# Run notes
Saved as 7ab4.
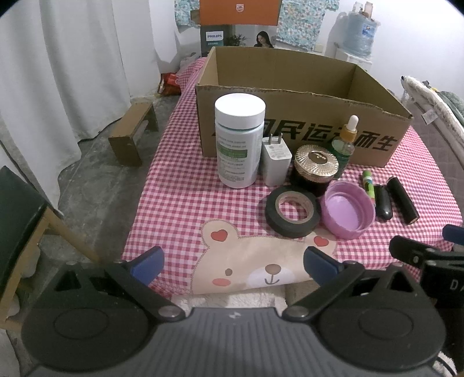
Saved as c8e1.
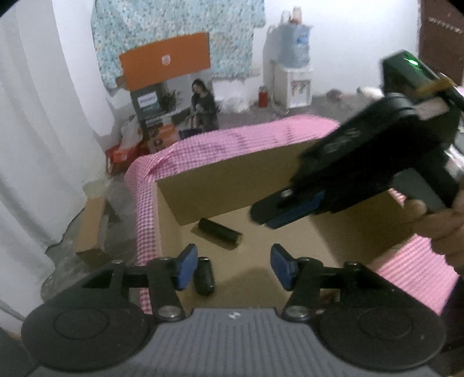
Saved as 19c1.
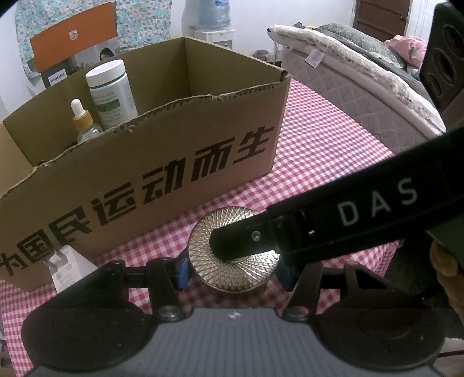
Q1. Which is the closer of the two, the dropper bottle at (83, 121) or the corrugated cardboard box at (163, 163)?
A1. The corrugated cardboard box

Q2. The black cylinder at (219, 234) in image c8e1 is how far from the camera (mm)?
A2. 362 millimeters

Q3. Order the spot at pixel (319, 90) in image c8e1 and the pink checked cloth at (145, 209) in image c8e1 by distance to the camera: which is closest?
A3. The pink checked cloth at (145, 209) in image c8e1

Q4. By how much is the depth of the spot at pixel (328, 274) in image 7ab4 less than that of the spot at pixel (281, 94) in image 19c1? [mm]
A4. 45 millimeters

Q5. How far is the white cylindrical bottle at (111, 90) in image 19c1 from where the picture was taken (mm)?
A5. 206 millimeters

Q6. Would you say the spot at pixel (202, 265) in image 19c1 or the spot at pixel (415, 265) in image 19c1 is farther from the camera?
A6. The spot at pixel (415, 265) in image 19c1

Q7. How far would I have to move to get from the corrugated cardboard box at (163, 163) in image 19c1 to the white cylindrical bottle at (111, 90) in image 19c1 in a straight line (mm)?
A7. 158 millimeters

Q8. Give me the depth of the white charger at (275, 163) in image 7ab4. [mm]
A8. 252 millimeters

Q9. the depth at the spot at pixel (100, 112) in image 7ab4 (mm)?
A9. 1092 millimeters

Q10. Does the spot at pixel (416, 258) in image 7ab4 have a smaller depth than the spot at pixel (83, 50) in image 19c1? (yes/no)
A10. Yes

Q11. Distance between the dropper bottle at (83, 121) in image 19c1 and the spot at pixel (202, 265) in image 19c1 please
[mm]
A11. 192 millimeters

